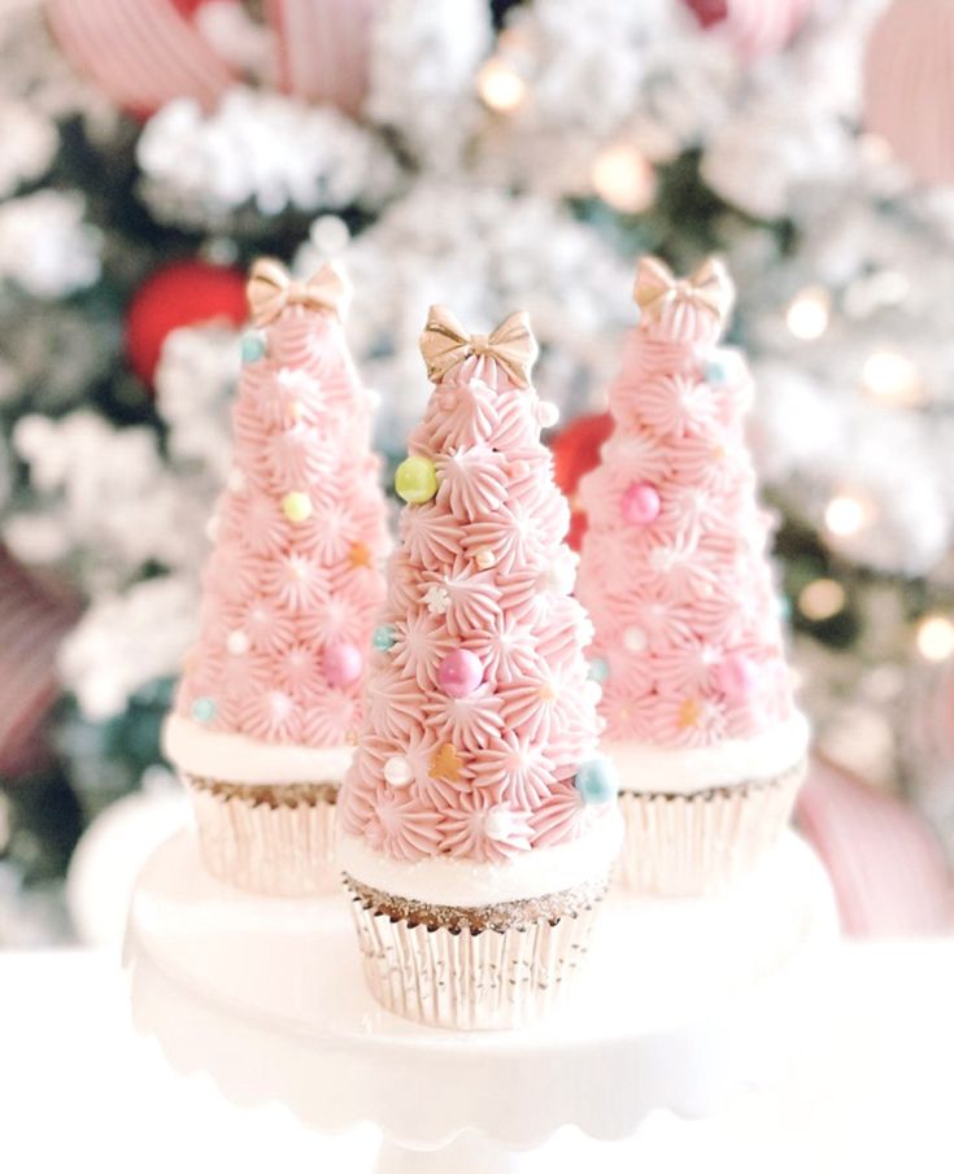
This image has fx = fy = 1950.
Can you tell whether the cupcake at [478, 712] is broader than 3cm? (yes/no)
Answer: Yes
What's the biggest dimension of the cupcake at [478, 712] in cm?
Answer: 17.8cm
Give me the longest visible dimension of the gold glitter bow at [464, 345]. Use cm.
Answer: 3.0cm
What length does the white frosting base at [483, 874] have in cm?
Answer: 7.1cm
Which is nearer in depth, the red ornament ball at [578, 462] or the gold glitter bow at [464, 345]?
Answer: The gold glitter bow
